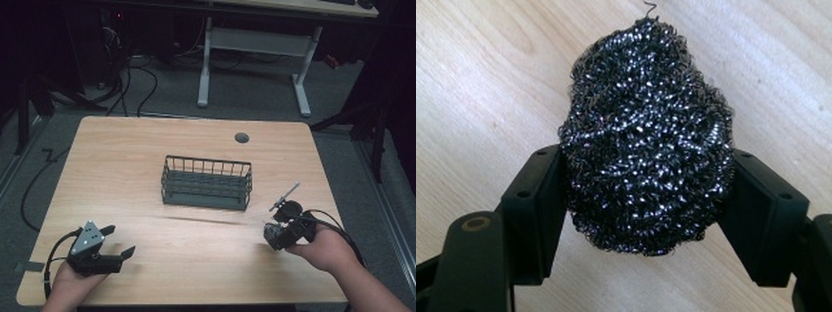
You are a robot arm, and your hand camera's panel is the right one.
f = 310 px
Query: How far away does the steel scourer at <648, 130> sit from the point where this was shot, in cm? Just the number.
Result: 7.8
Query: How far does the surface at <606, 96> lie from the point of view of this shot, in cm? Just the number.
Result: 8.3
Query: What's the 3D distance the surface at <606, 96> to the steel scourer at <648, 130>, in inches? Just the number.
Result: 0.6
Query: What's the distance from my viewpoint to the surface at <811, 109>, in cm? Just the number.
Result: 15.2
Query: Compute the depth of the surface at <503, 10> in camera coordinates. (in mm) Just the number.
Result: 147
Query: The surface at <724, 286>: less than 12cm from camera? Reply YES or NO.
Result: NO
